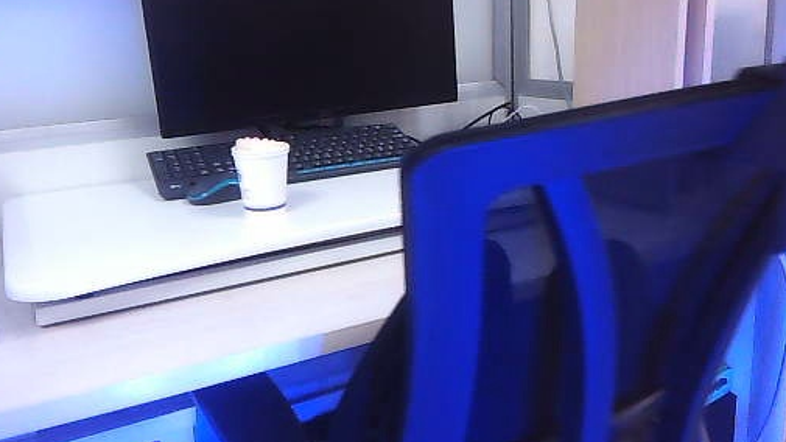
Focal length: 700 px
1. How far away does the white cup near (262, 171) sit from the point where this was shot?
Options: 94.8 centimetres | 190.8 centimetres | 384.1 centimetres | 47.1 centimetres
94.8 centimetres
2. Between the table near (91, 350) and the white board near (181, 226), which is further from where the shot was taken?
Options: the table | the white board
the white board
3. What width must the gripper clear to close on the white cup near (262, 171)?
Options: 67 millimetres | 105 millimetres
67 millimetres
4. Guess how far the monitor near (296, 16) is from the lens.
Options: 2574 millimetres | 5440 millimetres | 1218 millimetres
1218 millimetres
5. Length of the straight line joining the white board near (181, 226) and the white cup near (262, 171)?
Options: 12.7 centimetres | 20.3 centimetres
12.7 centimetres
